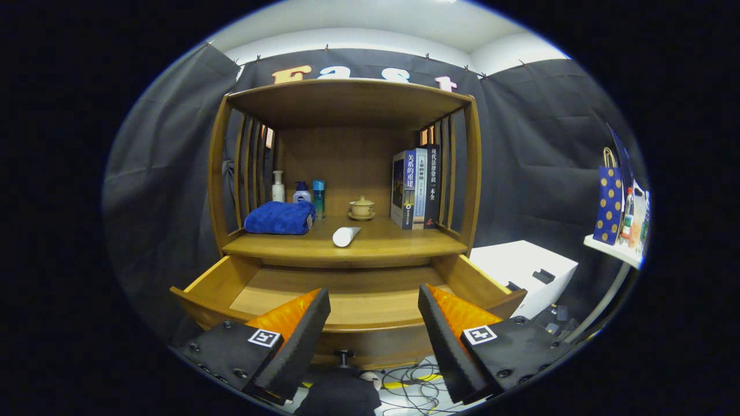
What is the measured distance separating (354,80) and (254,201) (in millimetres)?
496

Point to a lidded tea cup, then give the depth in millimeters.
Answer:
(362, 208), 625 millimeters

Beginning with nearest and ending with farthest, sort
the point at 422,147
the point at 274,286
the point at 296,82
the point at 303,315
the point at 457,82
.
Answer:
the point at 303,315
the point at 296,82
the point at 274,286
the point at 422,147
the point at 457,82

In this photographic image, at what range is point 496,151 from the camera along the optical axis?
3.388 ft

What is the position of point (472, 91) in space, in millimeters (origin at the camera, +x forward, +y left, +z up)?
(944, -708, 1037)

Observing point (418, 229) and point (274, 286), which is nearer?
point (274, 286)

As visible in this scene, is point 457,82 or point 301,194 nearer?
point 301,194

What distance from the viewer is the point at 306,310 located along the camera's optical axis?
0.106 meters

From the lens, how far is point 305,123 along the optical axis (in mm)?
560

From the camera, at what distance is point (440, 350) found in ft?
0.234

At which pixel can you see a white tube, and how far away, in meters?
(345, 236), 0.401 meters

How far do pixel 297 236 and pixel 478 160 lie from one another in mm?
479

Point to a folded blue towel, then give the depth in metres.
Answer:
[279, 218], 0.451 metres

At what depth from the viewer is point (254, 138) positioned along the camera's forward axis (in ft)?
1.650

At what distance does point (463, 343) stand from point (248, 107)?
0.591 m

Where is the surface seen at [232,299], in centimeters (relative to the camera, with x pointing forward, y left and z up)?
(30.6, 33.6, -22.7)

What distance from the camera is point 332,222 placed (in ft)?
2.003

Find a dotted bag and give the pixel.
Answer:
(610, 202)

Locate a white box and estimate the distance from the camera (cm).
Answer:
(524,268), 52.2 cm

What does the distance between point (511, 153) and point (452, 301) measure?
1.453 meters

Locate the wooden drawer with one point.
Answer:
[199, 283]

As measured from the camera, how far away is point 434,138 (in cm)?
56.1

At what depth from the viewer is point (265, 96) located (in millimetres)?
290
